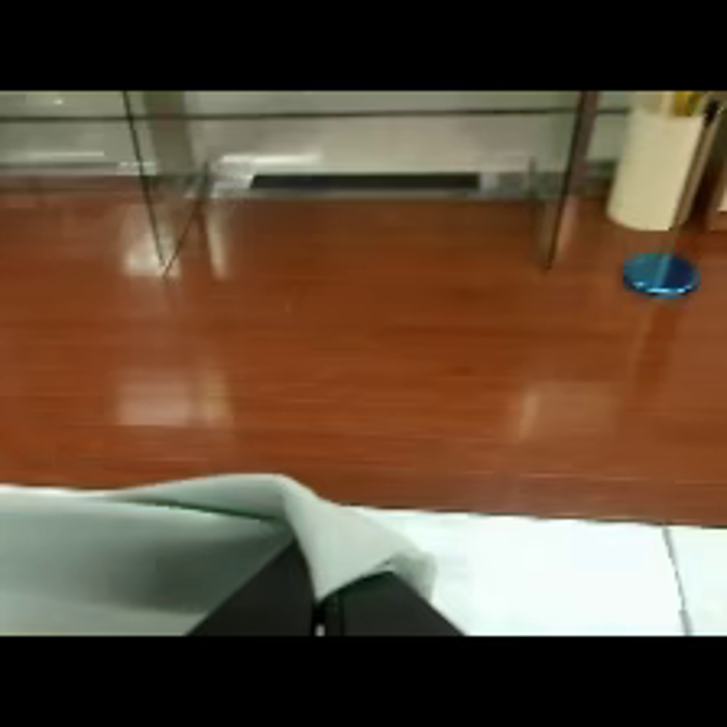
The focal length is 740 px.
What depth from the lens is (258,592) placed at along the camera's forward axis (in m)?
0.150

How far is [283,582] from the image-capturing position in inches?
6.19
